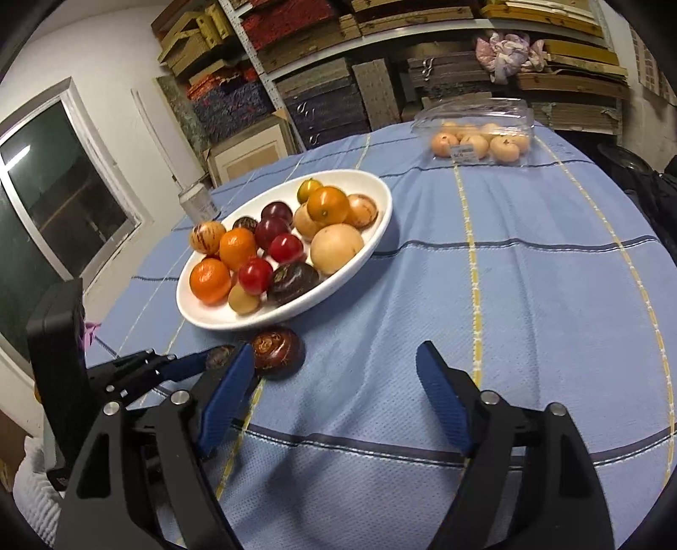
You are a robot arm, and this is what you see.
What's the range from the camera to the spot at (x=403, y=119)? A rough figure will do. 1.08m
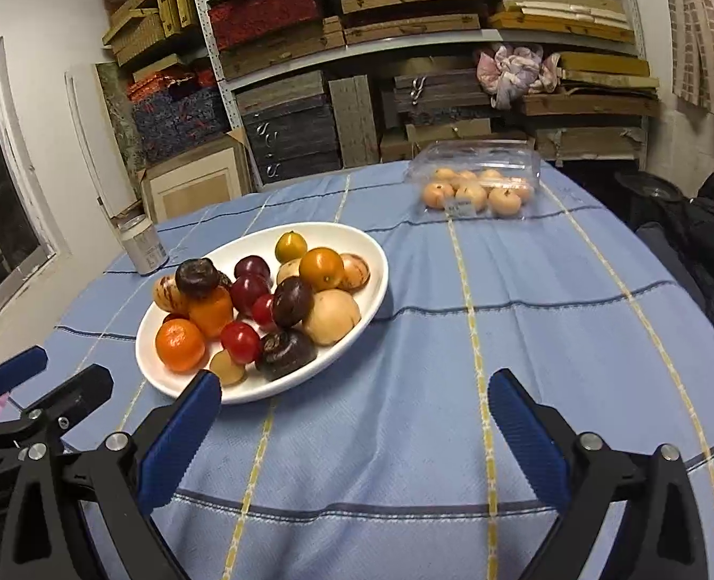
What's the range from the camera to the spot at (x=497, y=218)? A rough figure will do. 0.37m
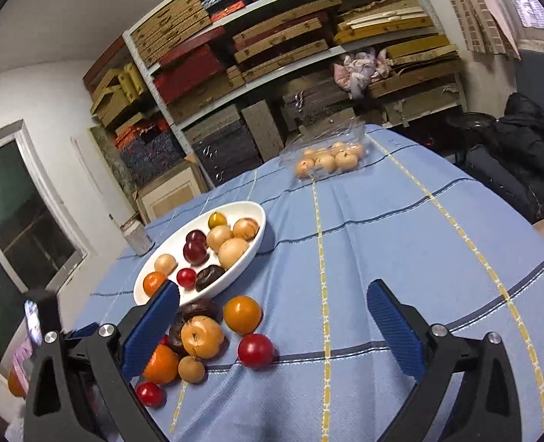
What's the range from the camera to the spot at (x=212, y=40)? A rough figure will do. 0.97m
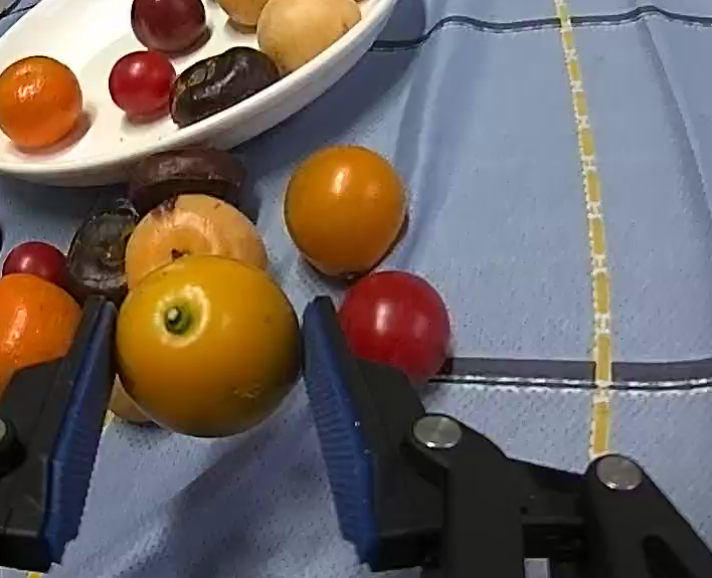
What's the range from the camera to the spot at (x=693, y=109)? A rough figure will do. 0.20m
